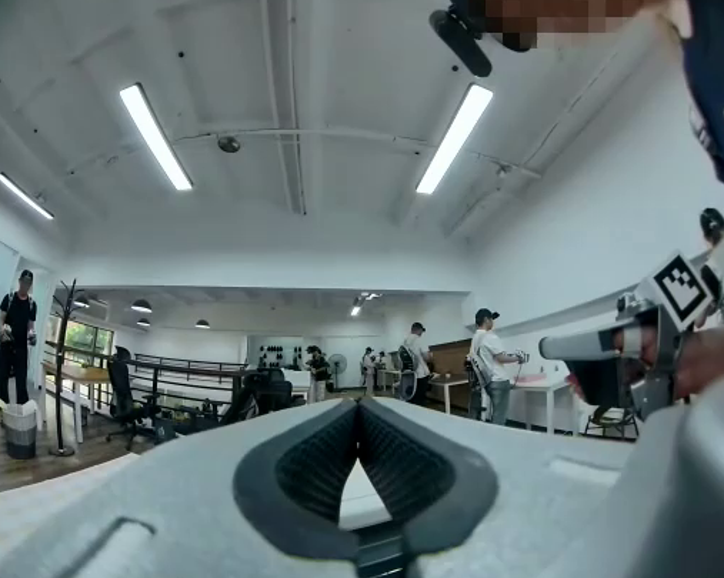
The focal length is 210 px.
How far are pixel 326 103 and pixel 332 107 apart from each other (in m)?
0.074

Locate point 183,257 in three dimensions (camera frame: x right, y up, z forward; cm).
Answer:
(-271.5, 49.5, 270.0)

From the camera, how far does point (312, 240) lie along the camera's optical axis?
3.128m

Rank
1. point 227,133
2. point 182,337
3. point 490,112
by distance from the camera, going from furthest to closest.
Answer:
point 182,337
point 490,112
point 227,133

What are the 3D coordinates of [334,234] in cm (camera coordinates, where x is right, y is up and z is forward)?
(-41.2, 83.2, 321.9)

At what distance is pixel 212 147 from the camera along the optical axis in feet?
6.772

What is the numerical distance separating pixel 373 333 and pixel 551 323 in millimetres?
3558

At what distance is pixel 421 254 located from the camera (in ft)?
11.088

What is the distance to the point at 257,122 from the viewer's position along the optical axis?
1.906m

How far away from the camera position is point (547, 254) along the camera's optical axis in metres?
2.139

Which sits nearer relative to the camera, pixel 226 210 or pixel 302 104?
pixel 302 104

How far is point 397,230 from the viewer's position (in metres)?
3.433

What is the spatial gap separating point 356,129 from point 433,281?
7.736ft

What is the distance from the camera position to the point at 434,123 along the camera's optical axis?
6.519 feet

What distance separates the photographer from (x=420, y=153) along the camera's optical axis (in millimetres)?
2333

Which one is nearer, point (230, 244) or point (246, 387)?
point (246, 387)

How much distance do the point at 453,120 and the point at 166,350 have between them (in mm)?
6926

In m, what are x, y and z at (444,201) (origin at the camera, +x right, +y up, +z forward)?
(1.261, 1.330, 3.052)

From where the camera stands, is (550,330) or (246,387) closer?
(246,387)

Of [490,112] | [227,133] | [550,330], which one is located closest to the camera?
[227,133]

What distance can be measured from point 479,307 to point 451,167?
6.998 ft

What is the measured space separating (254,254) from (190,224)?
1.332m

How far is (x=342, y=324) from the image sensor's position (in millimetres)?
4914
